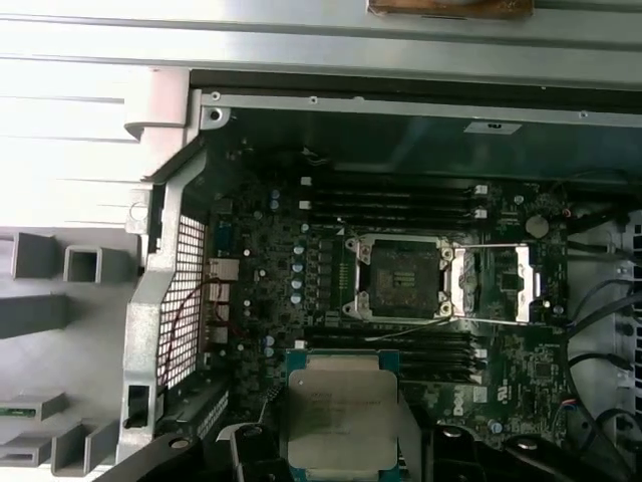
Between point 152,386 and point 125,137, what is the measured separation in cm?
26.8

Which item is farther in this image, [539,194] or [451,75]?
[451,75]

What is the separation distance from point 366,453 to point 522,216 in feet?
0.89

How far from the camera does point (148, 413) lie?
0.19 meters

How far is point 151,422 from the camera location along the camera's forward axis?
18.7 cm

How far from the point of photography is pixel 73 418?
0.34 meters

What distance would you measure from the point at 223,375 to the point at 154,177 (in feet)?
0.60

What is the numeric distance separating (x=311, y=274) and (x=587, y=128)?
215 mm

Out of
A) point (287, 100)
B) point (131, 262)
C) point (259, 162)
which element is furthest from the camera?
point (131, 262)

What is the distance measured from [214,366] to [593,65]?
0.44 metres

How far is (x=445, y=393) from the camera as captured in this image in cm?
33.2

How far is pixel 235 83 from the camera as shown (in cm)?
19.8

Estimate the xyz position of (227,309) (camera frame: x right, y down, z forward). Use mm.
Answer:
(-74, 52, 321)

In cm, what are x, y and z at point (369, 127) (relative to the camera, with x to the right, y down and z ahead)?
(3.0, -7.0, 23.6)

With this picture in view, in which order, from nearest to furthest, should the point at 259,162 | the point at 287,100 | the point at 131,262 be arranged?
the point at 287,100, the point at 259,162, the point at 131,262

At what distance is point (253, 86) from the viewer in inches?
7.81

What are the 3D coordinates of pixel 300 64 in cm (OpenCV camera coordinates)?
(-1.8, -17.1, 37.6)

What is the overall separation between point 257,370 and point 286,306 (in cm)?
5.8

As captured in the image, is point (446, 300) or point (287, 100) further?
point (446, 300)

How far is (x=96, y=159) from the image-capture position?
14.53 inches

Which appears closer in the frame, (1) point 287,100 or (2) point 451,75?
(1) point 287,100

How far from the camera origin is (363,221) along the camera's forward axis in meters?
0.34

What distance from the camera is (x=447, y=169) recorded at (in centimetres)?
32.6
